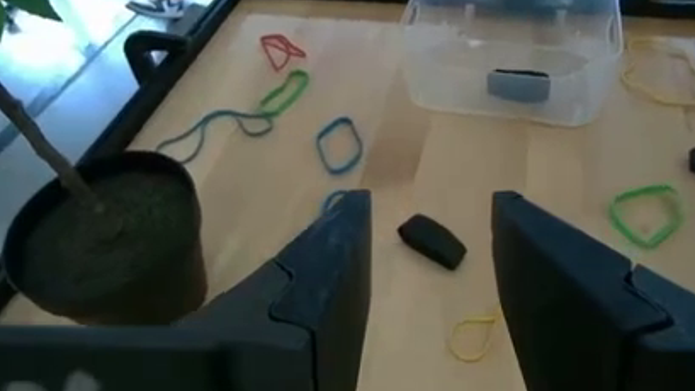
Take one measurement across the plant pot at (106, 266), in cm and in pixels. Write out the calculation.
Actual size: about 12.2 cm
Opposite edges: (7, 238), (199, 238)
Size in the image = 199 - 7 = 192 px
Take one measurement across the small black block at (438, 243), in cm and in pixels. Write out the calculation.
Actual size: about 5.1 cm
Opposite edges: (403, 222), (462, 257)
Size in the image = sqrt((462 - 403)^2 + (257 - 222)^2) = 69 px
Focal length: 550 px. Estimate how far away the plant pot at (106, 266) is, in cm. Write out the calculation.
Distance from the camera = focal length * actual size / size in the image = 550 * 12.2 / 192 = 34.9 cm
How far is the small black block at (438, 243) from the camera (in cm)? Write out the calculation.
Distance from the camera = focal length * actual size / size in the image = 550 * 5.1 / 69 = 40.7 cm
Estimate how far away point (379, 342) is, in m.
0.374
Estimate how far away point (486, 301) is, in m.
0.389
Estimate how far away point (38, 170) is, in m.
1.763
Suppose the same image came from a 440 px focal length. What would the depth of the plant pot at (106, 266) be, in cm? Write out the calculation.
Distance from the camera = focal length * actual size / size in the image = 440 * 12.2 / 192 = 28.0 cm
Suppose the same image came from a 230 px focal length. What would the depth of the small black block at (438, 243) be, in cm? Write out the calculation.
Distance from the camera = focal length * actual size / size in the image = 230 * 5.1 / 69 = 17.0 cm
